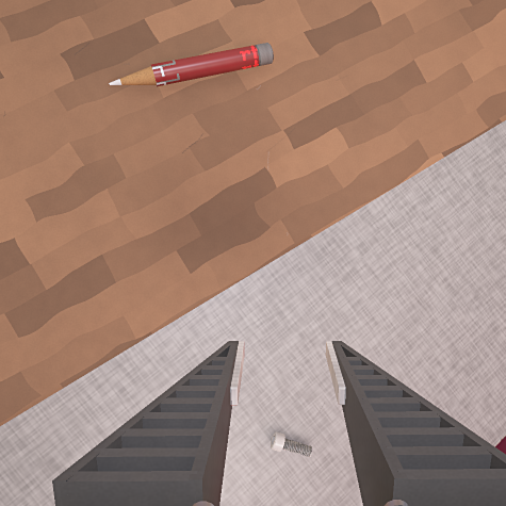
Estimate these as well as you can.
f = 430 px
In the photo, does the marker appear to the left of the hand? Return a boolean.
true

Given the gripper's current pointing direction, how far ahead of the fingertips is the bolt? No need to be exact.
0.05 meters

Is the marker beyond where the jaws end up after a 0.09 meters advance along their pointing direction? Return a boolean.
true

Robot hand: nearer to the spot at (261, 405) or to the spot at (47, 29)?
the spot at (261, 405)

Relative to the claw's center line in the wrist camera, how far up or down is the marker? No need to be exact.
up: 0.12 meters

